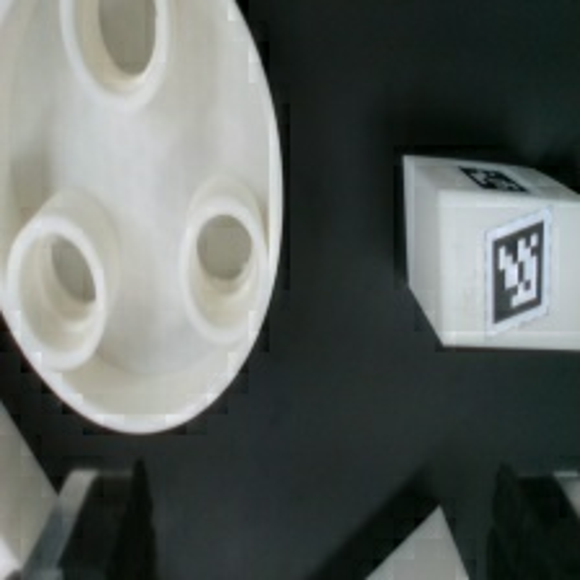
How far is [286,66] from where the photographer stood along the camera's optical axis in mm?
165

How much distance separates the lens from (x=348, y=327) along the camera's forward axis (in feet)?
0.631

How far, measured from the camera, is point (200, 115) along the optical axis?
0.512ft

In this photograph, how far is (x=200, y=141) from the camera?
0.158 meters

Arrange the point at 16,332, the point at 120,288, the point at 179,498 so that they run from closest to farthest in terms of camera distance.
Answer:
the point at 16,332, the point at 120,288, the point at 179,498

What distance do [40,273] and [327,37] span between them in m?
0.121

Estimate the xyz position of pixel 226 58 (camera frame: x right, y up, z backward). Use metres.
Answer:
(-0.025, 0.047, -0.152)

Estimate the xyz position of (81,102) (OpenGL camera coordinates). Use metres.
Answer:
(-0.077, 0.037, -0.149)

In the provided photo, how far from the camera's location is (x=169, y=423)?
0.513 ft

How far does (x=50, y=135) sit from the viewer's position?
0.149 meters

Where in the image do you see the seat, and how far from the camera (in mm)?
[130,208], 159 mm

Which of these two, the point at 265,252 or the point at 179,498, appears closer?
the point at 265,252

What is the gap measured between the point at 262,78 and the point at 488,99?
0.103m

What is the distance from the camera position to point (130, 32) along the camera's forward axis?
15.1 cm

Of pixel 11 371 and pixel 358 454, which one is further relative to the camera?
pixel 358 454

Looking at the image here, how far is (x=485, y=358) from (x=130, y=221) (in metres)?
0.169

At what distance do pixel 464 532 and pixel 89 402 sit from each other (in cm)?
19.3

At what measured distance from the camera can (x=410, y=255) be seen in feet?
0.600
